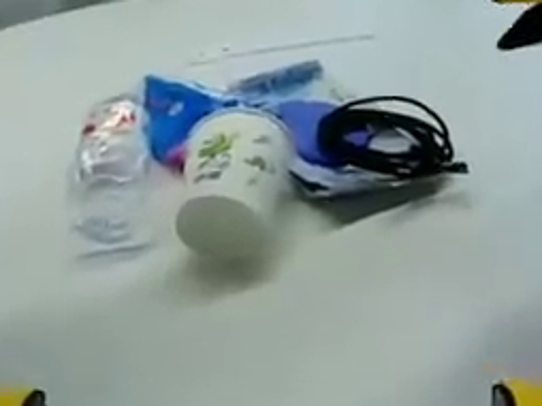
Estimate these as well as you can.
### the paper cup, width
59mm

